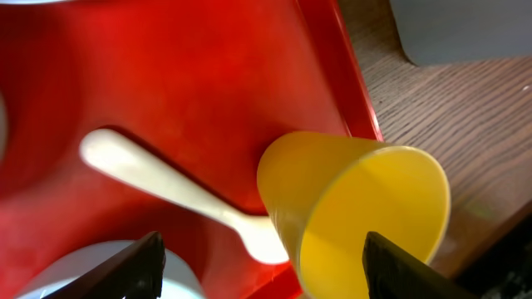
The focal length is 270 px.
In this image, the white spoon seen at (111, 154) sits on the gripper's left.
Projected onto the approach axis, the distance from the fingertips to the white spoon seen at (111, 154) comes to 5.1 cm.
